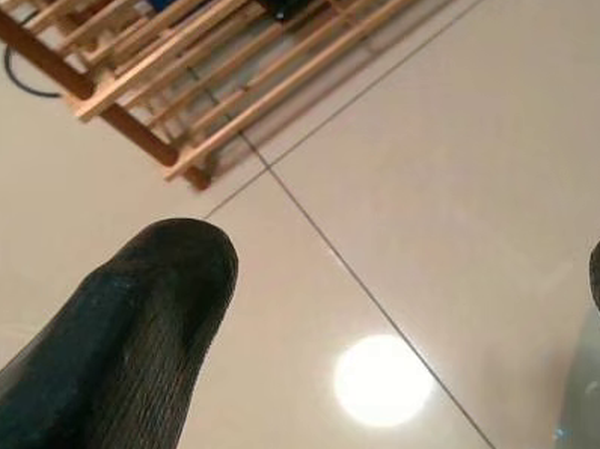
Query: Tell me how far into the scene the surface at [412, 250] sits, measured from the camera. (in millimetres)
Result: 716 millimetres
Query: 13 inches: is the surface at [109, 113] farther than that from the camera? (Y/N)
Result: Y
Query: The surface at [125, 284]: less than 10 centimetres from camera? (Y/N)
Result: Y
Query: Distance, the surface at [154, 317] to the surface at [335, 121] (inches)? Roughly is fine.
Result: 28 inches
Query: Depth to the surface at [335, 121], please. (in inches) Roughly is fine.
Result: 31 inches
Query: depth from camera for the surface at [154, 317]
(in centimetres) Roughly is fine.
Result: 7 centimetres
